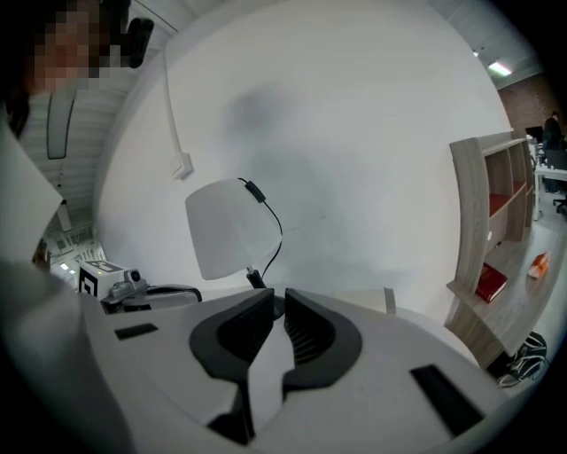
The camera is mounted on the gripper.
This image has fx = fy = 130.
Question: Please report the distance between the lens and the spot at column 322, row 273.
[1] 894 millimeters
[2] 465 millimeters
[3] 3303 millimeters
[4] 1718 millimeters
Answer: 2

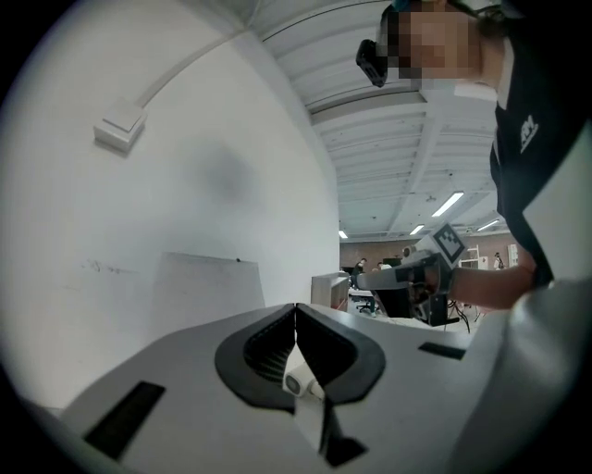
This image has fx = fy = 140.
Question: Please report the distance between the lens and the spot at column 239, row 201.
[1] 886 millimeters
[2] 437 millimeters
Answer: 2

